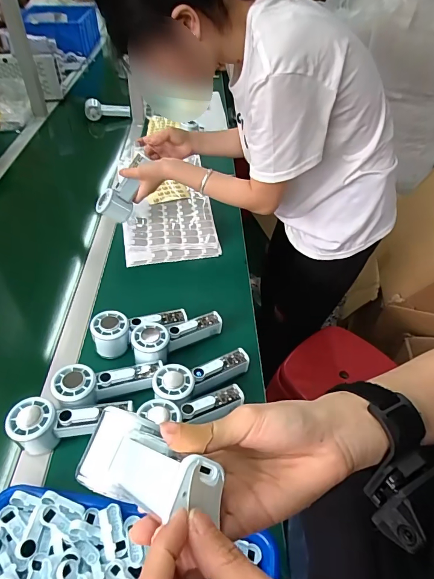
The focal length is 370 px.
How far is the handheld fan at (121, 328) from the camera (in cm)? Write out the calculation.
Endpoints: (98, 355), (183, 309)
Physical size: about 15.9 cm
Size in the image = sqrt((183 - 98)^2 + (355 - 309)^2) = 97 px
Depth = focal length * physical size / size in the image = 370 * 15.9 / 97 = 60.6 cm
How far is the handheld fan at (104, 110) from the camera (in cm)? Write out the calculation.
Endpoints: (84, 109), (130, 109)
Physical size: about 16.0 cm
Size in the image = 130 - 84 = 46 px
Depth = focal length * physical size / size in the image = 370 * 16.0 / 46 = 128.7 cm
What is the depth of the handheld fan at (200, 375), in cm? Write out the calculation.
Endpoints: (152, 387), (249, 364)
Physical size: about 14.6 cm
Size in the image = sqrt((249 - 152)^2 + (387 - 364)^2) = 100 px
Depth = focal length * physical size / size in the image = 370 * 14.6 / 100 = 54.0 cm
